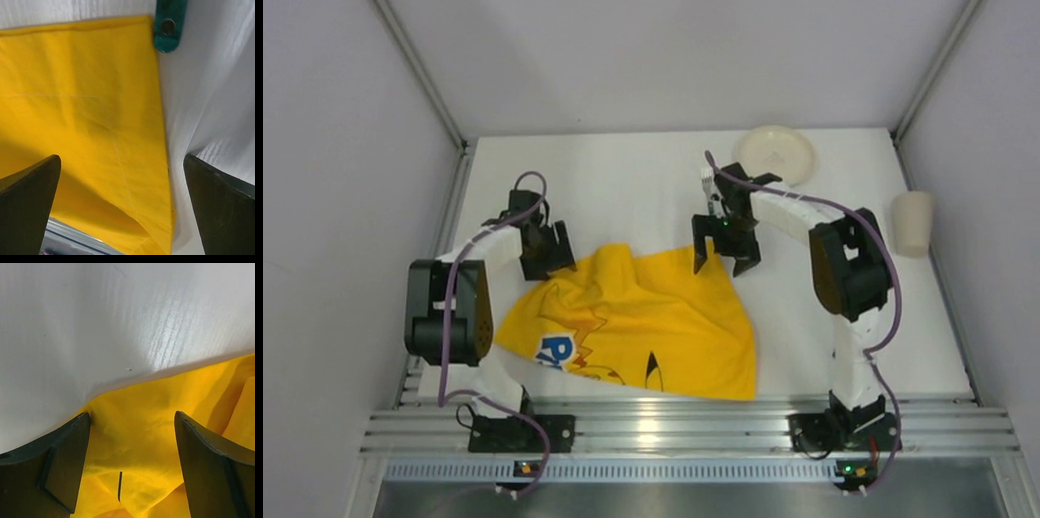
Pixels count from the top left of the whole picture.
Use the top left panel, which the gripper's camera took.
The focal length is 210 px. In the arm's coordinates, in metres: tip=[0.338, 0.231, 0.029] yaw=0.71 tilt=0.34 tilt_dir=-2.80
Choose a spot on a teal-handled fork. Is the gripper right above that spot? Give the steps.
Teal-handled fork: pixel (169, 26)
Where the gripper would land: (126, 146)
Offset right in the image ≈ 0.020 m
Offset up in the image ≈ 0.089 m
Image right, in the arm's axes = (cos(yaw), sin(yaw)) = (cos(0.71), sin(0.71)) = (0.758, 0.652)
Image up, in the arm's axes = (-sin(yaw), cos(yaw)) = (-0.652, 0.758)
Move = offset right * image right + offset up * image up = 0.020 * (0.758, 0.652) + 0.089 * (-0.652, 0.758) = (-0.043, 0.081) m
Goal = tip + move = (0.338, 0.231) + (-0.043, 0.081) = (0.295, 0.312) m
Distance to move = sqrt((-0.043)^2 + 0.081^2) = 0.092 m
Lined up (within 0.02 m)? 0.092 >= 0.02, so no
